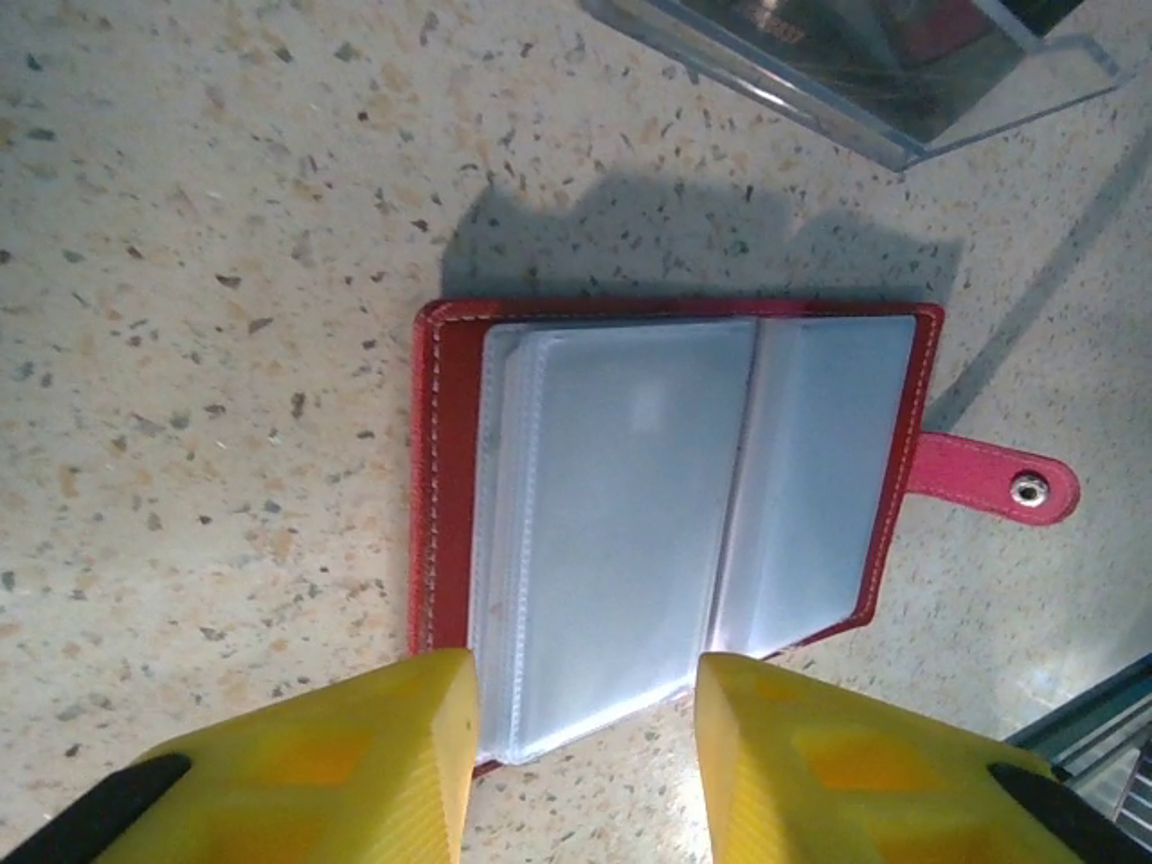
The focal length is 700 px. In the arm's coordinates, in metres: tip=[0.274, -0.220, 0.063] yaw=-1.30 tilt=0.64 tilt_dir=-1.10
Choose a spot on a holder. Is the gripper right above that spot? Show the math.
Holder: pixel (666, 522)
Where the gripper would land: (440, 548)
Gap right in the image: about 0.052 m
Gap up in the image: about -0.009 m (as if seen from straight overhead; perspective puts the point's pixel above the landing spot)
Image right, in the arm's axes = (cos(yaw), sin(yaw)) = (cos(-1.30), sin(-1.30)) = (0.267, -0.964)
Image up, in the arm's axes = (-sin(yaw), cos(yaw)) = (0.964, 0.267)
Move = gap right * image right + gap up * image up = 0.052 * (0.267, -0.964) + (-0.009) * (0.964, 0.267) = (0.005, -0.053) m
New position = tip + move = (0.274, -0.220) + (0.005, -0.053) = (0.279, -0.273) m
Length of the move = sqrt(0.005^2 + (-0.053)^2) = 0.053 m
Lined up (within 0.02 m)? 0.053 >= 0.02, so no
